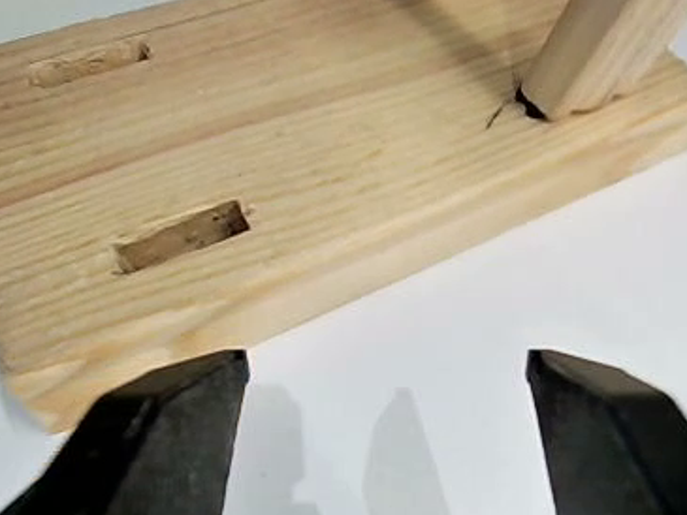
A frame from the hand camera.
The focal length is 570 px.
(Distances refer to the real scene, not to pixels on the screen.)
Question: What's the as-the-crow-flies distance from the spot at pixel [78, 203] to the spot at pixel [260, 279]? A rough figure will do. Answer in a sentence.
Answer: I'd say 6 cm.

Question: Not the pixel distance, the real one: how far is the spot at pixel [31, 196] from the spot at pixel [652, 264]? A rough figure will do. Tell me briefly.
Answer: About 19 cm.

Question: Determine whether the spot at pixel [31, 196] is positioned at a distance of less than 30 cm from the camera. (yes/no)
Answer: yes

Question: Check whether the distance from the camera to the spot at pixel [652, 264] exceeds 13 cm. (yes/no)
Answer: yes

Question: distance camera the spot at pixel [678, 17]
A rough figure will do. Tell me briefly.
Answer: Roughly 16 cm.

